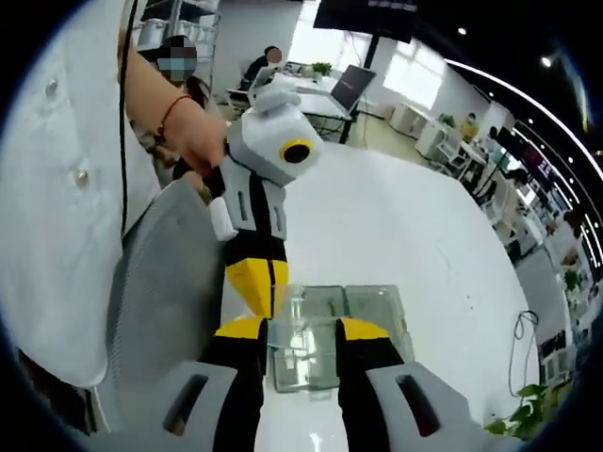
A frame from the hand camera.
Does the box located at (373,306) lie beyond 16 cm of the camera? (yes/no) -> Yes
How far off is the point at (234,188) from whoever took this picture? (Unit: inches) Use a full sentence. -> The camera sees the point at (234,188) at a depth of 5.7 in.
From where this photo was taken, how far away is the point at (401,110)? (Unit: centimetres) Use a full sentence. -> Looking through the camera, the point at (401,110) is about 354.9 cm away.
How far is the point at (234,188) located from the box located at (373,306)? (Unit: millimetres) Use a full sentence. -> The 3D distance between the point at (234,188) and the box located at (373,306) comes to 296 mm.
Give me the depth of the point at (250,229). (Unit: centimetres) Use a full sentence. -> In camera coordinates, the point at (250,229) has a depth of 14.7 cm.
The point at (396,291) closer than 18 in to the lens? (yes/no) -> Yes
